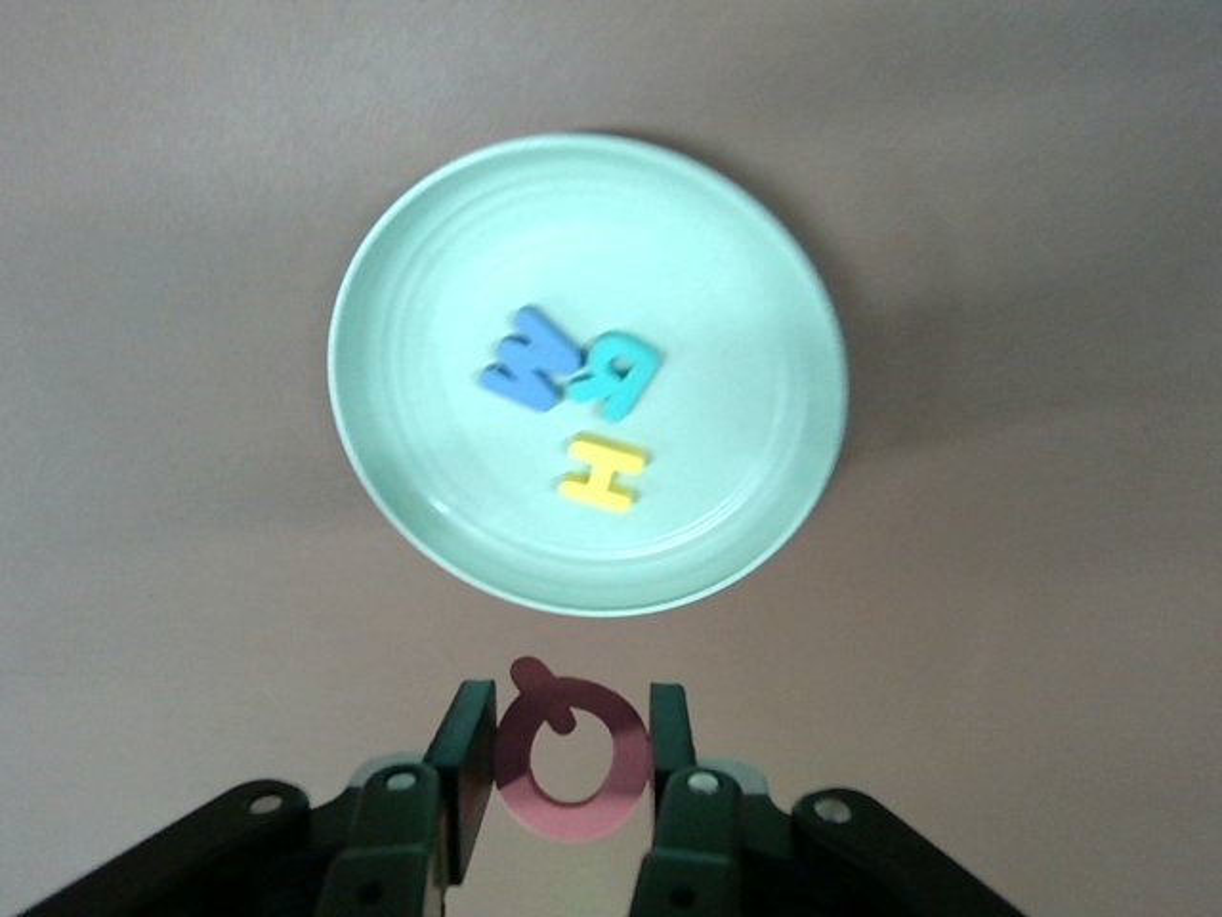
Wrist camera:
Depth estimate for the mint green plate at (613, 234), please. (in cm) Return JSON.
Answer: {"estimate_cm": 27.3}
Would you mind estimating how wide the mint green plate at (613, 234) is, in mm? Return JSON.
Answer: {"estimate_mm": 196}
